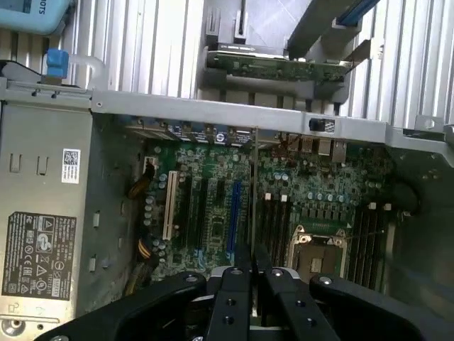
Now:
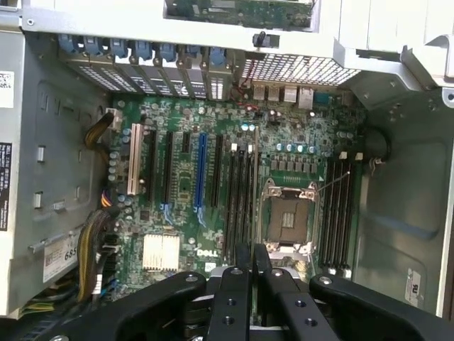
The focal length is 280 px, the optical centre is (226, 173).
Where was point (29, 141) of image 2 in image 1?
[89, 211]
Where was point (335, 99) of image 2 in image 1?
[366, 150]
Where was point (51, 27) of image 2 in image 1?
[118, 109]
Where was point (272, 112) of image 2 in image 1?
[304, 162]
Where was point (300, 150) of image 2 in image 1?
[330, 199]
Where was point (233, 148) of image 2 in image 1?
[267, 198]
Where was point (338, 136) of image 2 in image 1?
[367, 186]
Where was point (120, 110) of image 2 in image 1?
[157, 156]
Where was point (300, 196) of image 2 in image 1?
[328, 243]
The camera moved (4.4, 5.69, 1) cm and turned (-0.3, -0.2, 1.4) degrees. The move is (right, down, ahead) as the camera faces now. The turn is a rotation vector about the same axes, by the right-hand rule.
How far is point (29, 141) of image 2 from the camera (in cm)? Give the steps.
In image 1: (89, 211)
Lens distortion: small
Without the rotation = (89, 211) rotated by (0.3, 0.2, -1.4) degrees = (91, 213)
Parallax in y = 213 - 141 = 72 px
Pixels from centre = 213 - 173 = 40 px
Depth = (focal length * move down - pixels from centre * move ahead) / parallax = (280 * 5.69 - 40 * 1) / 72 = (1593.2 - 40) / 72 = 1553.2 / 72 = 21.6 cm
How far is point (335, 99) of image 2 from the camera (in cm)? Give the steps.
In image 1: (366, 150)
Lens distortion: small
Without the rotation = (366, 150) rotated by (0.3, 0.2, -1.4) degrees = (367, 145)
Parallax in y = 145 - 99 = 46 px
Pixels from centre = 145 - 173 = -28 px
Depth = (focal length * move down - pixels from centre * move ahead) / parallax = (280 * 5.69 - (-28) * 1) / 46 = (1593.2 - (-28)) / 46 = 1621.2 / 46 = 35.2 cm
